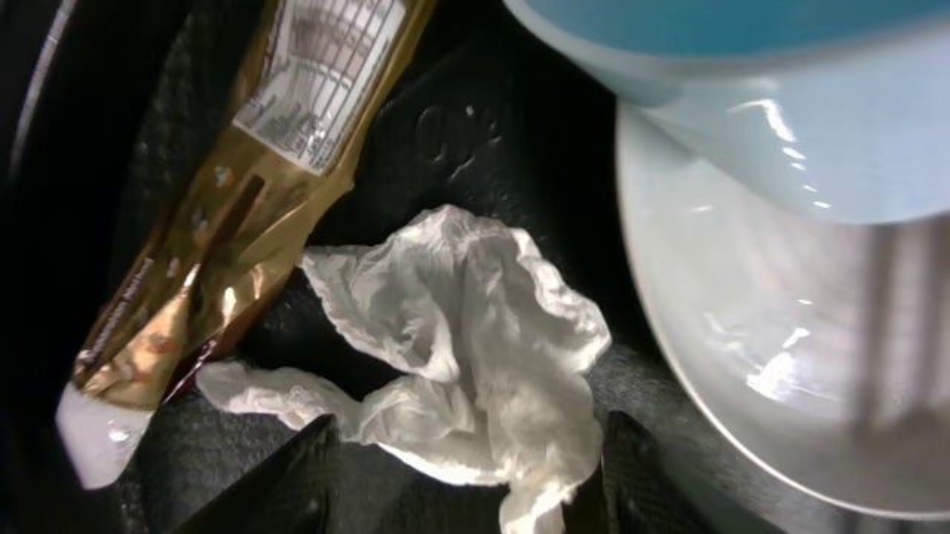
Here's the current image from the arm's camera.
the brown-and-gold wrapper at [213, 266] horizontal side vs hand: Left.
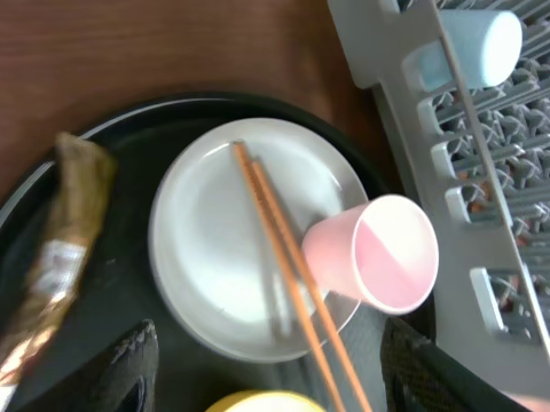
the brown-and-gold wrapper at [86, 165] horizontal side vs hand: Left.
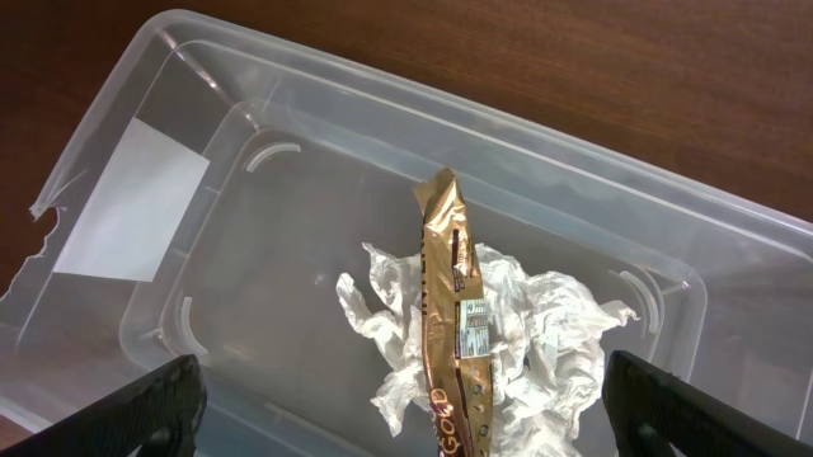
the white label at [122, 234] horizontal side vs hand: Left.
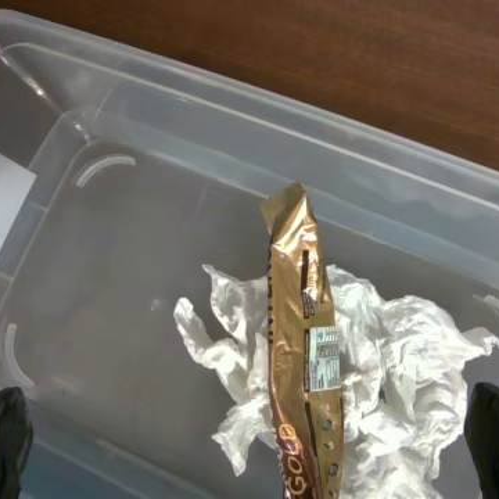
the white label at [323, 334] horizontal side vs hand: Right.
